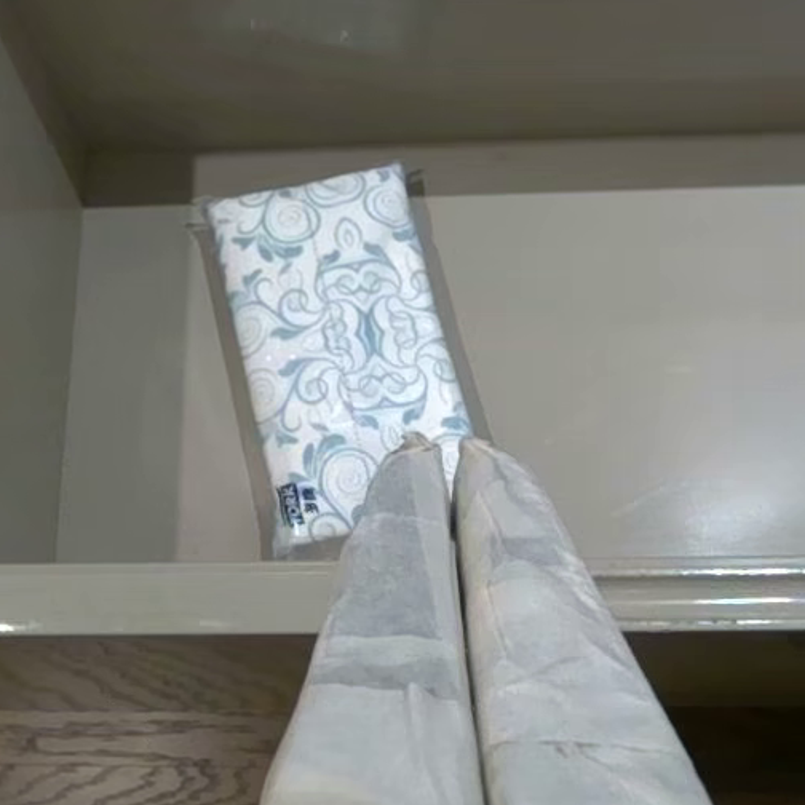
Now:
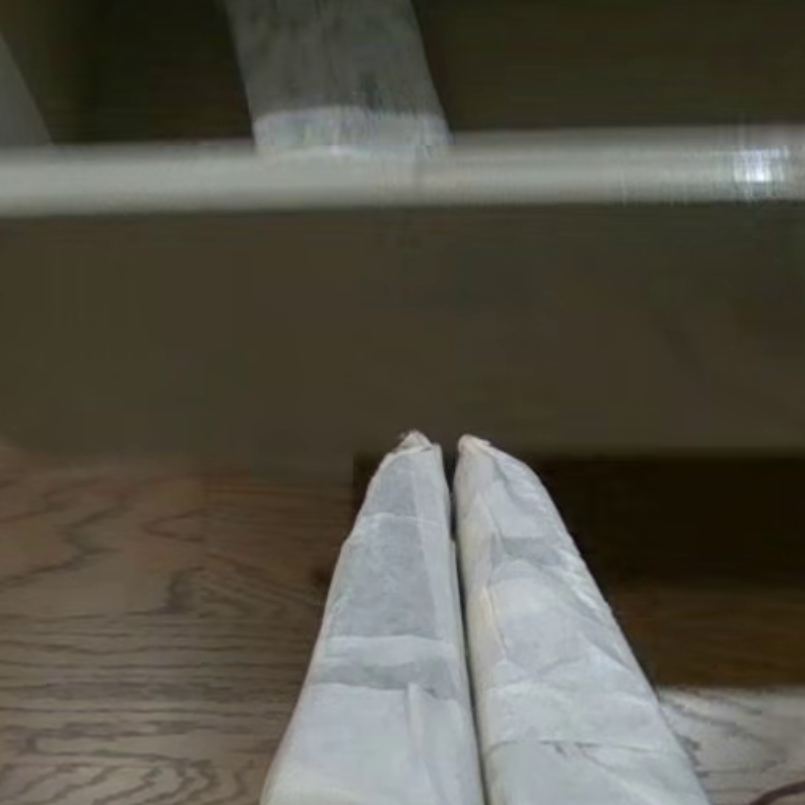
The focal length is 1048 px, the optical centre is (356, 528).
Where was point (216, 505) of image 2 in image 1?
hidden
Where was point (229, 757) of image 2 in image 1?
[229, 757]
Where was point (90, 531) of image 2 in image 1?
hidden
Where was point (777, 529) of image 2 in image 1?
hidden
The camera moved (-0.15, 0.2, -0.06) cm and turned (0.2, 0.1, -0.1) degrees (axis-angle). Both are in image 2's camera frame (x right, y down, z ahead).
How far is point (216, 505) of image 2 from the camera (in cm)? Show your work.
In image 1: hidden, so can't triangulate
Depth ≈ 94.4 cm
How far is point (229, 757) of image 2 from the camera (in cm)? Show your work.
In image 1: (229, 757)
Lens distortion: small
Corrected for the turn = (229, 757) rotated by (-0.2, -0.1, 0.1) degrees = (227, 761)
Parallax in y = 761 - 757 = 4 px, too small to triangulate
Depth ≈ 88.0 cm
